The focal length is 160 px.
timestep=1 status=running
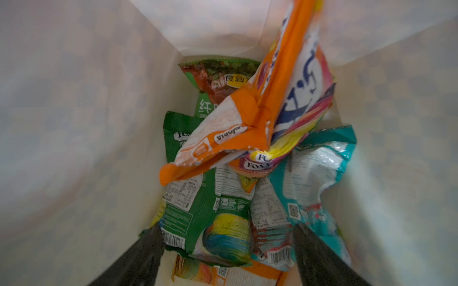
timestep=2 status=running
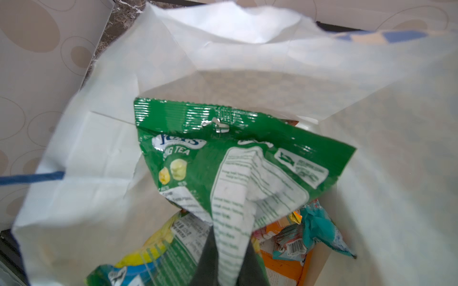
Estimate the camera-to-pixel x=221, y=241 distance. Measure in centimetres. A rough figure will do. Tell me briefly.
Pixel x=221, y=241 sits about 7 centimetres away.
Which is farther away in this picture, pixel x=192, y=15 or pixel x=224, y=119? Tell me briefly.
Pixel x=224, y=119 is the farther one.
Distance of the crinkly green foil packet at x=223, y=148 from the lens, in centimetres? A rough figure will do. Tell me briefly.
Roughly 9 centimetres from the viewpoint.
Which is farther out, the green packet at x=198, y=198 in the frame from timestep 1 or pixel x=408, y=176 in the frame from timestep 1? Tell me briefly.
The green packet at x=198, y=198 in the frame from timestep 1 is farther.
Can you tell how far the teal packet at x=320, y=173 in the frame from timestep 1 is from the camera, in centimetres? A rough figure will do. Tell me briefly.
The teal packet at x=320, y=173 in the frame from timestep 1 sits about 16 centimetres away.
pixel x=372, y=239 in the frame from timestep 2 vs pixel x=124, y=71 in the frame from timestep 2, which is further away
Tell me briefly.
Pixel x=372, y=239 in the frame from timestep 2, it's more distant.
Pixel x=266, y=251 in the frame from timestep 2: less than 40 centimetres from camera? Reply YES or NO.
YES.
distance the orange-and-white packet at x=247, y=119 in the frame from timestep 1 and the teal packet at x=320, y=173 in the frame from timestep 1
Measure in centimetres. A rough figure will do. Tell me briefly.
approx 11 centimetres
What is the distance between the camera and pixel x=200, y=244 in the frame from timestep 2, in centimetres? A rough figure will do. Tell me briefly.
I'd estimate 10 centimetres.
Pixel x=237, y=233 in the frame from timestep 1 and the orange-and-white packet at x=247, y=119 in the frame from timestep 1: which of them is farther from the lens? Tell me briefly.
Pixel x=237, y=233 in the frame from timestep 1, by depth.
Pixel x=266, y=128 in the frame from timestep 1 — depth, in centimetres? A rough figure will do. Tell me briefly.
That's 8 centimetres.
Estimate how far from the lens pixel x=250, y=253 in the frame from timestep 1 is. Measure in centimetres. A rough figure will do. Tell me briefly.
Approximately 18 centimetres.
